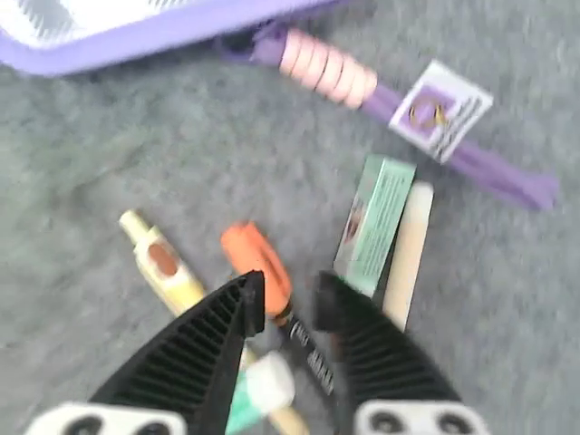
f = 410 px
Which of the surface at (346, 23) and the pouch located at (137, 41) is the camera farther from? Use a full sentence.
When the surface at (346, 23) and the pouch located at (137, 41) are compared by camera distance, the farther is the surface at (346, 23).
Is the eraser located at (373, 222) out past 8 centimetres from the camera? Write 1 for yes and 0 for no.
1
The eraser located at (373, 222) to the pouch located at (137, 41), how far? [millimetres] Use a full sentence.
Between the eraser located at (373, 222) and the pouch located at (137, 41), the distance is 117 millimetres.
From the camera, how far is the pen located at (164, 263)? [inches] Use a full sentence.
From where the picture was taken, the pen located at (164, 263) is about 6.3 inches away.
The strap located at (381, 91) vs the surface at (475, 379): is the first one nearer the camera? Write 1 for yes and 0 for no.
1
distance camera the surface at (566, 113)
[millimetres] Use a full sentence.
The estimated depth of the surface at (566, 113) from the camera is 203 millimetres.
